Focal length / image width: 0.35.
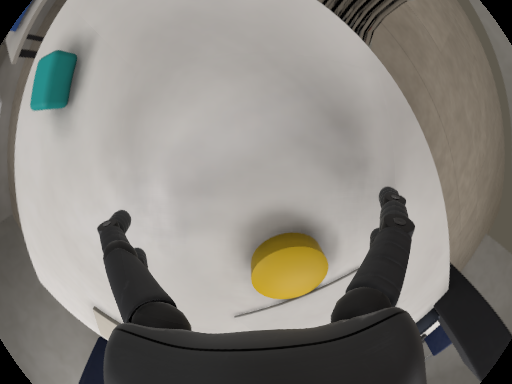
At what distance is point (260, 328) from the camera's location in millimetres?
223

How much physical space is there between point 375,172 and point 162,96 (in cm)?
20.0

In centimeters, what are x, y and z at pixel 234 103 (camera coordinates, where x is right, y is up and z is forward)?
(-1.6, 6.6, 12.1)

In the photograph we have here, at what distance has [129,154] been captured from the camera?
0.129 metres

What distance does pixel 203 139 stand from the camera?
129 millimetres

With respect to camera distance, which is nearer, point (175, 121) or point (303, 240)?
point (175, 121)

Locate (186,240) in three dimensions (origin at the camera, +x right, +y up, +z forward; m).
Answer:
(-0.068, -0.048, 0.162)

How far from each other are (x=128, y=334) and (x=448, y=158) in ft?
6.774

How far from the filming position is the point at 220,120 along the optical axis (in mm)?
125

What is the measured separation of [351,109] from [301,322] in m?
0.293

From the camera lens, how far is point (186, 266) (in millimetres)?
174

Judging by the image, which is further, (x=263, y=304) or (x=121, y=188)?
(x=263, y=304)

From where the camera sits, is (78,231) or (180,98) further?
(78,231)

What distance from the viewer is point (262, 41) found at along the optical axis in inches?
4.04

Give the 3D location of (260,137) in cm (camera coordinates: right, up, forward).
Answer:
(0.3, 4.1, 13.1)

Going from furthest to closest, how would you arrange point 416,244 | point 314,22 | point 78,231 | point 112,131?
point 416,244 > point 78,231 > point 112,131 > point 314,22

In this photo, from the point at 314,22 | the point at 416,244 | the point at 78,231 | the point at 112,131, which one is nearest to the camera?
the point at 314,22

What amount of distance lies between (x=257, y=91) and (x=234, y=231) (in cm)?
12.0

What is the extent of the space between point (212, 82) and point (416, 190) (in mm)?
243

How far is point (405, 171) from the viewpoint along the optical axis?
0.472ft

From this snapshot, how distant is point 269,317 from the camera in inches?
8.27

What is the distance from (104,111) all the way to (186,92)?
0.090 metres

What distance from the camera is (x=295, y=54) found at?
0.107 metres
